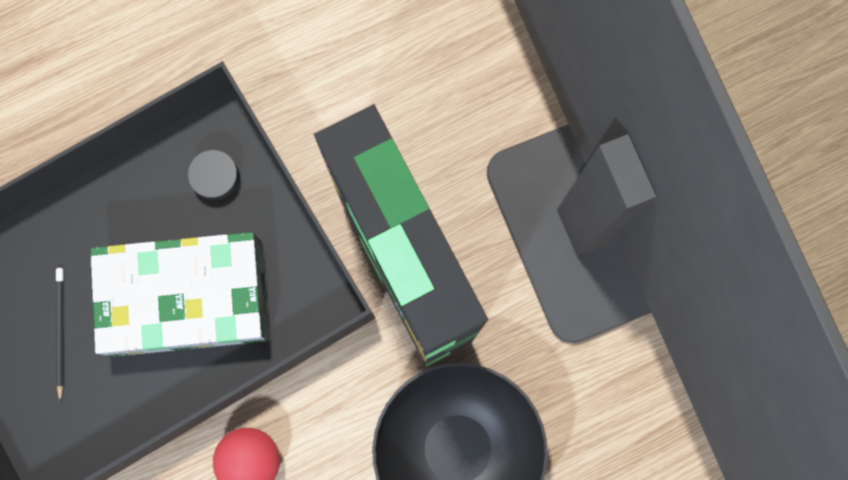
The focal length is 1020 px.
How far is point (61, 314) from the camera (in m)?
1.07
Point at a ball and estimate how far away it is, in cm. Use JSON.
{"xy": [246, 456], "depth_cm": 98.9}
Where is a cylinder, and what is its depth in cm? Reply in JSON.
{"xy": [214, 176], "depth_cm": 107.2}
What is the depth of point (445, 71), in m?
1.12
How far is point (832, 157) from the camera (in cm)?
202.5
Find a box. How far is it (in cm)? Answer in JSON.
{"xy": [401, 235], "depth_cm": 80.0}
